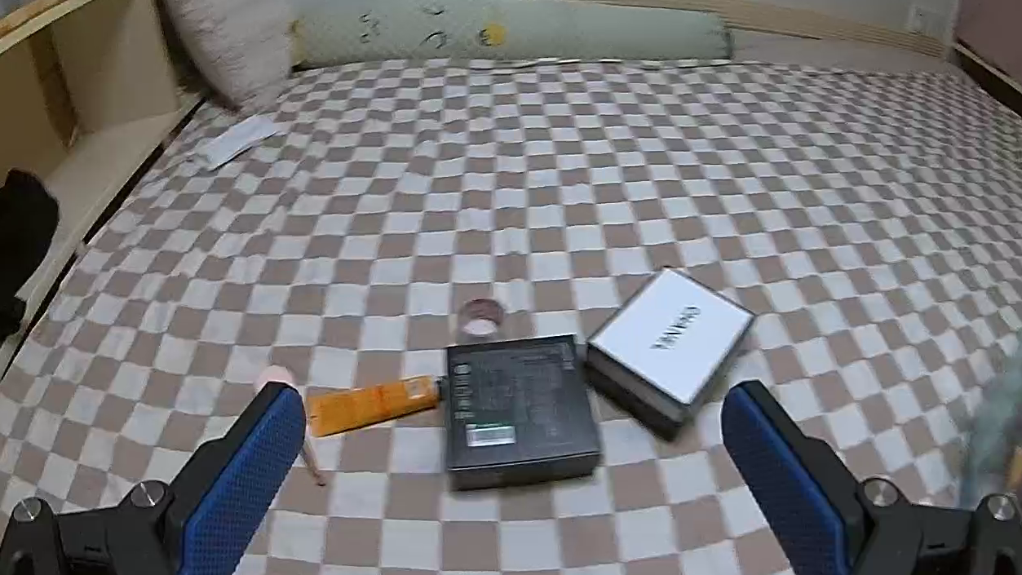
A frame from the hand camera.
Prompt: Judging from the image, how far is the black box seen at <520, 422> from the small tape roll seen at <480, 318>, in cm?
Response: approximately 11.3 cm

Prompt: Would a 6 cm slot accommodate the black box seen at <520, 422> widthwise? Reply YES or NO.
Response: NO

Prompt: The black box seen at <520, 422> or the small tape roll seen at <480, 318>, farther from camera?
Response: the small tape roll

